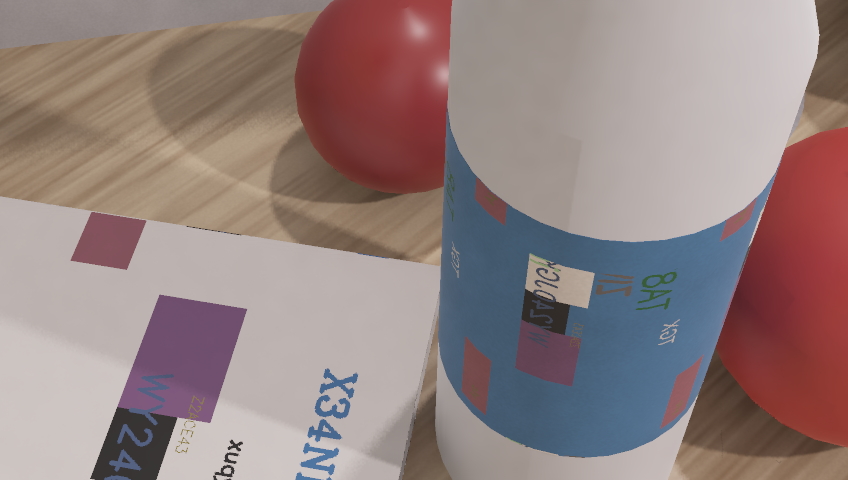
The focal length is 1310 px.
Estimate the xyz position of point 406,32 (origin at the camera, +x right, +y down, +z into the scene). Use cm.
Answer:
(-0.4, -5.2, 32.6)

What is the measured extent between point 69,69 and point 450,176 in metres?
0.198

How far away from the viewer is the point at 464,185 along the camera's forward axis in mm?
230

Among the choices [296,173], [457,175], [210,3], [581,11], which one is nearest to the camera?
[581,11]

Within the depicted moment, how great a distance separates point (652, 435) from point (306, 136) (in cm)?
15.2

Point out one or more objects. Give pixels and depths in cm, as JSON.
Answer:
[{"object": "ball", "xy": [378, 91], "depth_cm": 32.6}]

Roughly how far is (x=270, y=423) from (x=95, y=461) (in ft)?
0.136

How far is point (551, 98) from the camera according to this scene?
0.647 ft

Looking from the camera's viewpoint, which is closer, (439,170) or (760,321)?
(760,321)

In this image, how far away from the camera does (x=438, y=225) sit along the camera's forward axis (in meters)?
0.362

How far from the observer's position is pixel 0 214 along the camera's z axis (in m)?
0.351

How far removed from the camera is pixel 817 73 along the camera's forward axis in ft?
1.311

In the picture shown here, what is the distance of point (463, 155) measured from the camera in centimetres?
22.6

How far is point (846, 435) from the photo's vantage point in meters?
0.292

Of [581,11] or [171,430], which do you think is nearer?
[581,11]

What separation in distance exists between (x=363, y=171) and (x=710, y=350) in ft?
0.370

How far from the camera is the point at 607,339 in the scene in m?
0.239

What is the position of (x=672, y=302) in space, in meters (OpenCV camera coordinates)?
(0.044, 0.011, 0.232)
